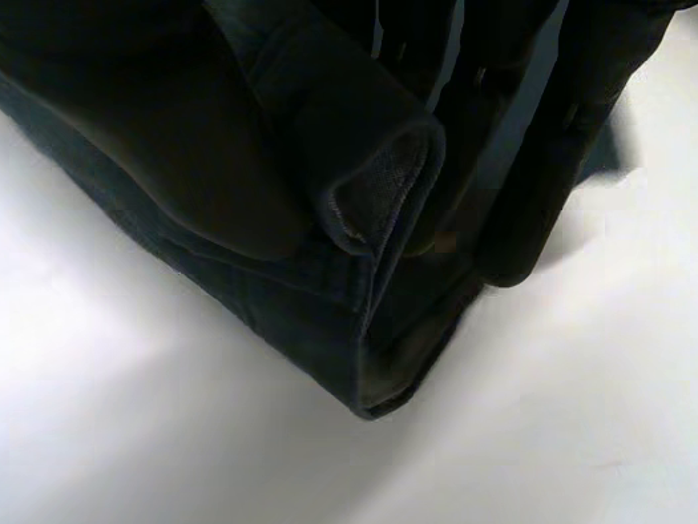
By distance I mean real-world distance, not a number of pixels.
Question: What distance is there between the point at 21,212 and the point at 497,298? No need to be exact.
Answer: 0.21 m.

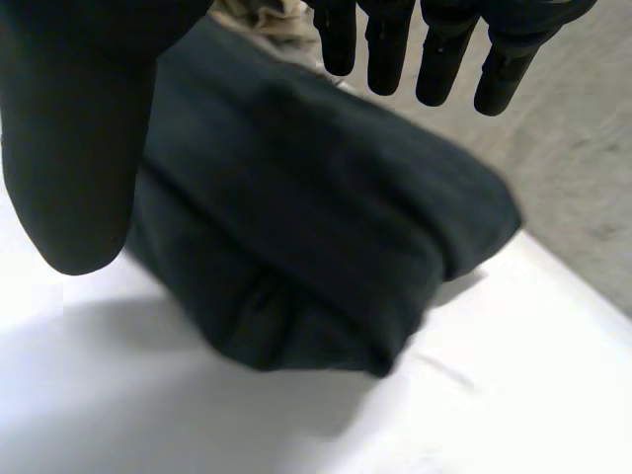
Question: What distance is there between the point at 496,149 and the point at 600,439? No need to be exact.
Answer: 0.53 m.

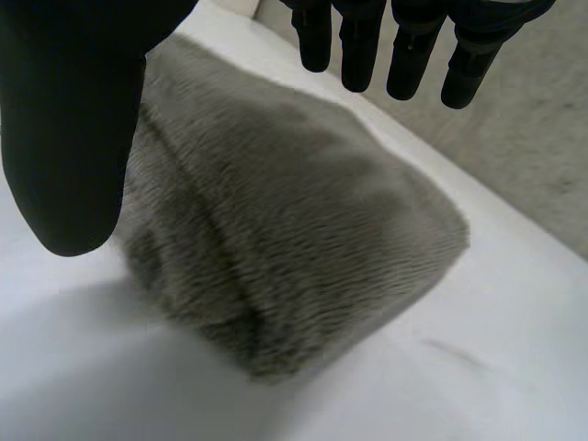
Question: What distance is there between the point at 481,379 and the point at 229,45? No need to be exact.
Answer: 0.53 m.

